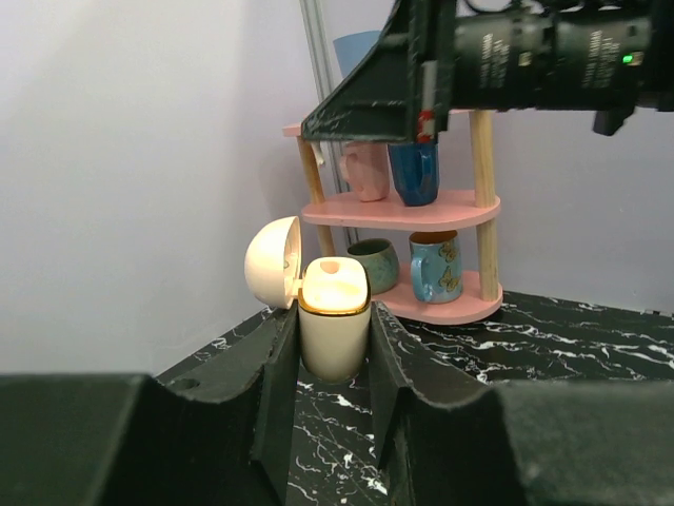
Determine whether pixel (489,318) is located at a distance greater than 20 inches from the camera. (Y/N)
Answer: Y
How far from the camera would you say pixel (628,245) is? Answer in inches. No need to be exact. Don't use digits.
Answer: twenty-seven inches
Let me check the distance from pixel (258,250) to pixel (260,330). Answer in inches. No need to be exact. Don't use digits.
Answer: one inch
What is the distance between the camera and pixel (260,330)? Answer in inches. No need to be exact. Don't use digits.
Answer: four inches
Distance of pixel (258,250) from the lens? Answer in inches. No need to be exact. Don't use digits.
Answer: five inches
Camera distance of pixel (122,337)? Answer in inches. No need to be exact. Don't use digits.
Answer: twenty-seven inches
